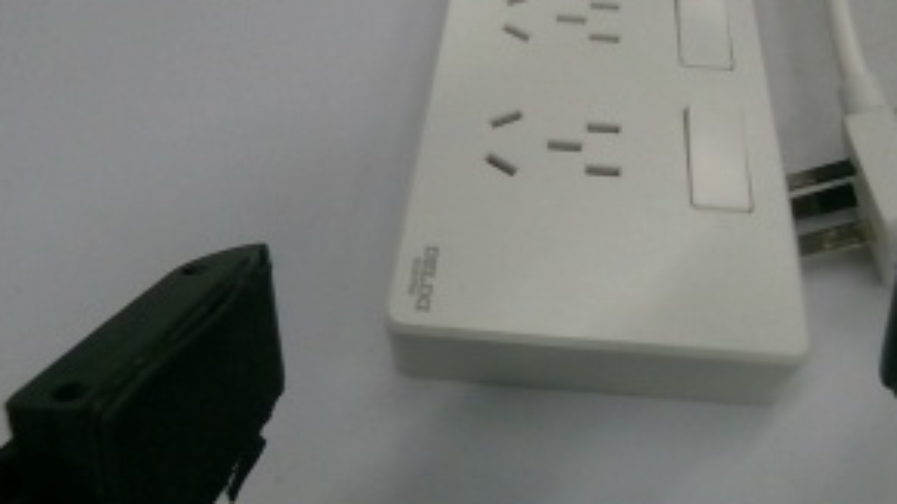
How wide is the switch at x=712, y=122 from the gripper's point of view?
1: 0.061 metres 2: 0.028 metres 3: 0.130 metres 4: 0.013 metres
4
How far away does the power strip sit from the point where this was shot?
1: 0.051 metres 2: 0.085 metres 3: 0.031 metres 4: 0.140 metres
4
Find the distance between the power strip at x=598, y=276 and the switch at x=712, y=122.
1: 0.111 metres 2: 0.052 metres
2
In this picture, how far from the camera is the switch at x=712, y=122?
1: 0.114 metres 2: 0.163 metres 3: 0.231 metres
2
